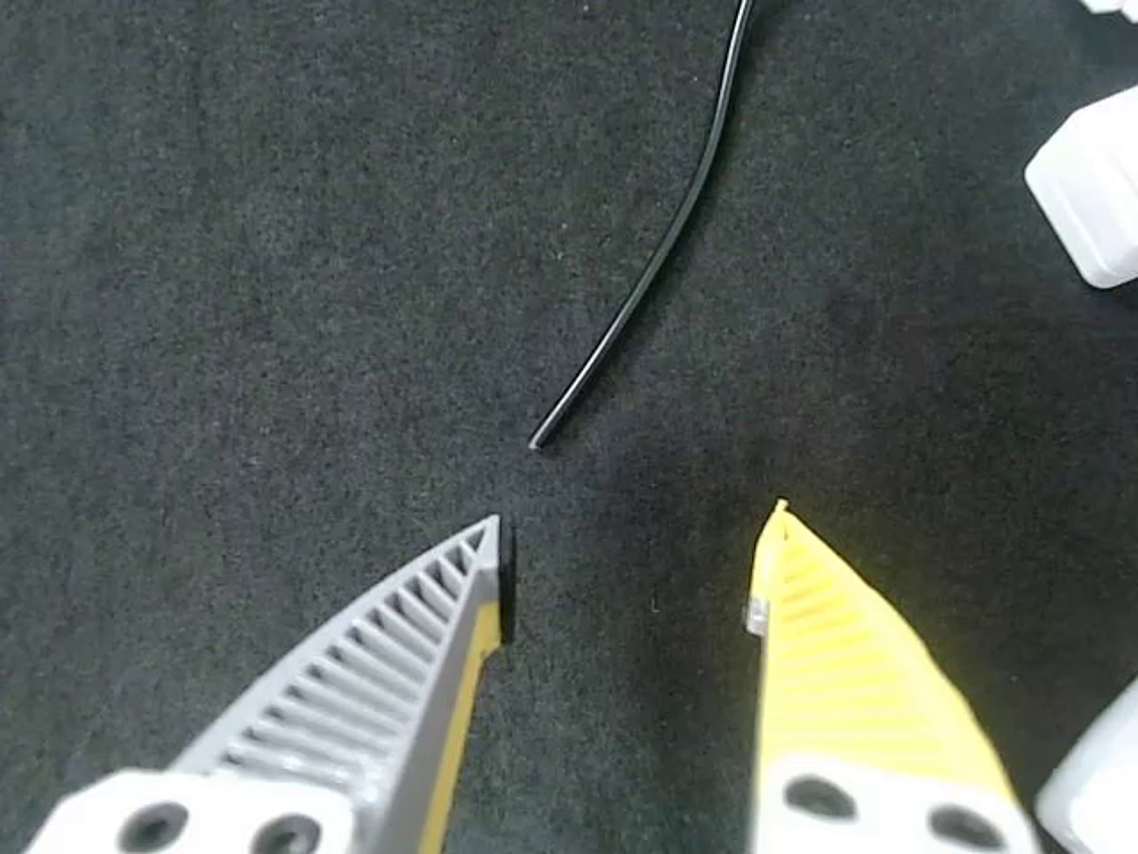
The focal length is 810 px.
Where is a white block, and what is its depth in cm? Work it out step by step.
Pixel: (1080, 177)
Endpoints: (1081, 109), (1081, 274)
Size in pixels = 274 - 109 = 165 px
Real size ≈ 3.0 cm
Distance = focal length * real size / size in pixels = 810 * 3.0 / 165 = 14.7 cm
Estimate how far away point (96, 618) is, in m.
0.169
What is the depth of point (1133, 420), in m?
0.151
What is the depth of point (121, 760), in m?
0.163
